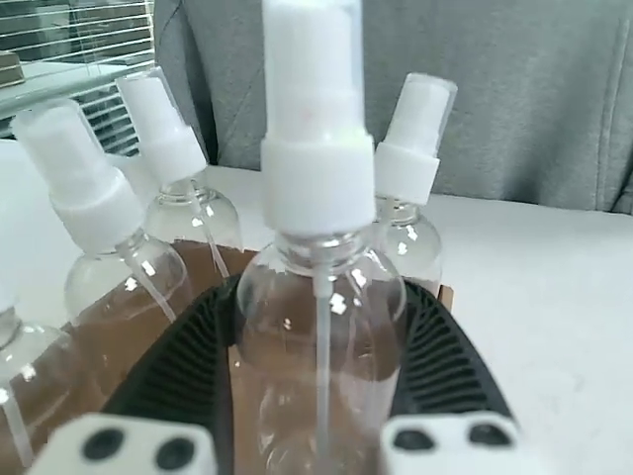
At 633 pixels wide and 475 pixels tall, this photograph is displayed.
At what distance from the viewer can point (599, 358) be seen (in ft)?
0.806

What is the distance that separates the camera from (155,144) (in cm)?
17.0

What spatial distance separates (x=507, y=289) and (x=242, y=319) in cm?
23.1

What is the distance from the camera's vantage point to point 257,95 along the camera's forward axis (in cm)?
41.2

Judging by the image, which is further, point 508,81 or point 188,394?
point 508,81

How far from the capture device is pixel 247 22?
14.65 inches

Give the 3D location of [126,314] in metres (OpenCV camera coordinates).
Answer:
(-0.069, 0.026, 0.155)

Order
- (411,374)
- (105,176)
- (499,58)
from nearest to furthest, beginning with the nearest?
(411,374) < (105,176) < (499,58)

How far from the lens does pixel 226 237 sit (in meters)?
0.204

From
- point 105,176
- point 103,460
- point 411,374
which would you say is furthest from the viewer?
point 105,176

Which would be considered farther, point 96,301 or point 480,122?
point 480,122

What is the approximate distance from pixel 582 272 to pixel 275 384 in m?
0.280

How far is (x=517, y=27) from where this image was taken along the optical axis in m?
0.310

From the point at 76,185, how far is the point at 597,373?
0.257 m

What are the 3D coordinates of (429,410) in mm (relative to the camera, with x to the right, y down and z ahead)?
(20, 33, 85)

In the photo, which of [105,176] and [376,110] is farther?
[376,110]

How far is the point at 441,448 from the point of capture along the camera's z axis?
0.236ft

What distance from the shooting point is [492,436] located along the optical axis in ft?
0.245

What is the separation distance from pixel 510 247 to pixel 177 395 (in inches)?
12.09

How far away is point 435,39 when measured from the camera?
33.0cm

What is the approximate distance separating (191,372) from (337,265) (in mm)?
40

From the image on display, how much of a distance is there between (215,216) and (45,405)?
97 millimetres

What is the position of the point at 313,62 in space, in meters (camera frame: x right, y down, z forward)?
(-0.002, -0.034, 0.087)
